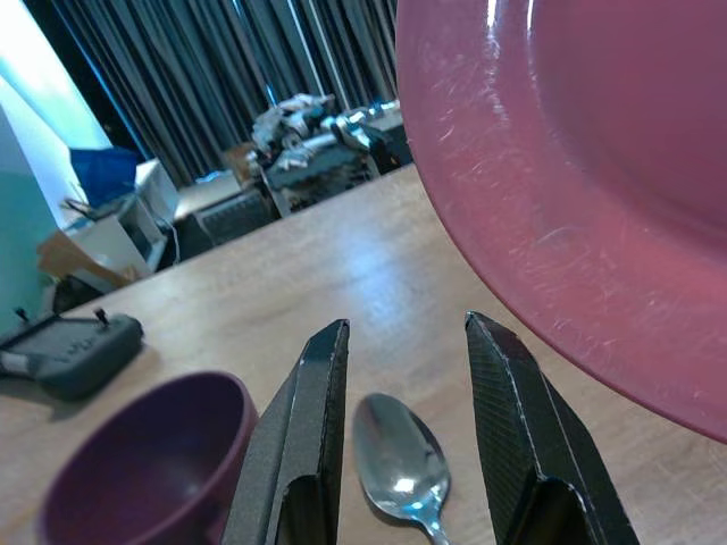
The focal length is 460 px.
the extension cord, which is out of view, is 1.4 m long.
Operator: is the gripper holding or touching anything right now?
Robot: it doesn't look like it's holding anything, as the jaws are open with a gap between them.
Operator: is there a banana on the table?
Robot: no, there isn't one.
Operator: What's the 3D distance the point at (318, 474) to the silver spoon seen at (398, 466) in centimeters? Just the number.
Robot: 16.0
Operator: Estimate the extra distance from the camera to the point at (327, 256) compared with the silver spoon seen at (398, 466). In centimeters, please. Just the number.
Robot: 25.5
Operator: what's the real distance the point at (460, 47) to the point at (42, 409)
In centimeters, please. Just the number.
Robot: 43.5
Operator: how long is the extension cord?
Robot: 1.4 m
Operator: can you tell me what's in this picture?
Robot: a gripper's two dark jaws are over a wooden table with a metal spoon, a purple bowl or cup, a gray controller-like device and a big pink plate, with a cluttered room and dark curtains behind.
